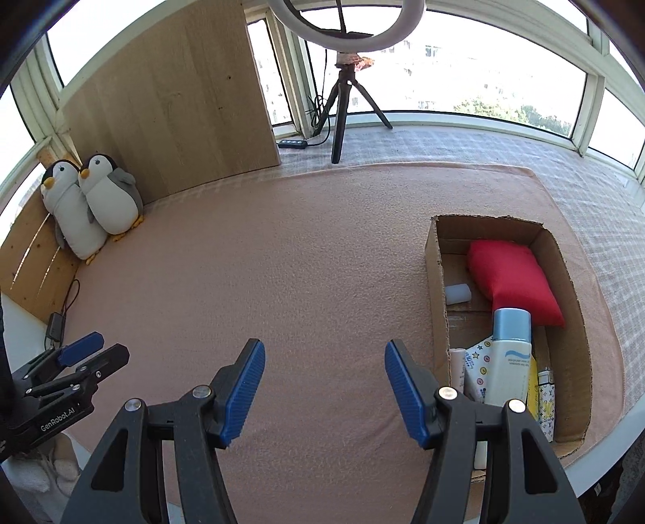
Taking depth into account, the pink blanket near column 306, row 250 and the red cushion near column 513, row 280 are 24.7cm apart.
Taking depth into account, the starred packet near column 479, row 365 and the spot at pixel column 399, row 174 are 31.6cm apart.
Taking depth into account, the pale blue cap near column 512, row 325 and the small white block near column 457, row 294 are 7.7cm apart.
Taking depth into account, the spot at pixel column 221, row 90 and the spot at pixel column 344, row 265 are 38.1cm apart.
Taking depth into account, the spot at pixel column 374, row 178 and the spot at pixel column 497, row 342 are 30.8cm apart.
